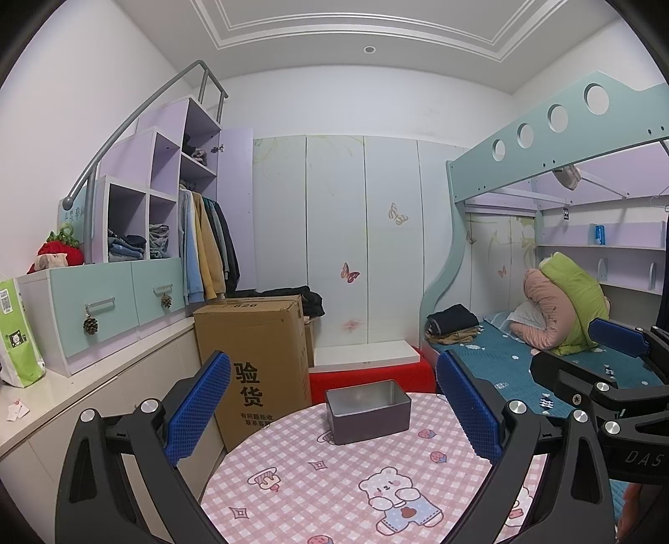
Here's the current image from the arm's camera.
Question: What is the direct line distance between the spot at column 307, row 169 and the desk at column 318, row 494 in cm?
Answer: 174

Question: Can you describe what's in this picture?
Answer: A bedroom with a pale green and lilac bunk bed, stepped storage with clothes, a cardboard box, and a table with a pink checked cloth, seen between black gripper arms with blue pads.

Question: Where along the depth axis is the desk at column 318, row 494, counting from the camera in cm?
Answer: 28

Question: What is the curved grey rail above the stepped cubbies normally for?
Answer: Holding on to while climbing the steps.

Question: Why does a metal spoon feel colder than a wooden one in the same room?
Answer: Metal conducts heat away from your hand faster than wood does.

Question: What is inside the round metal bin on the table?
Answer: The metal container is rectangular, and looks empty.

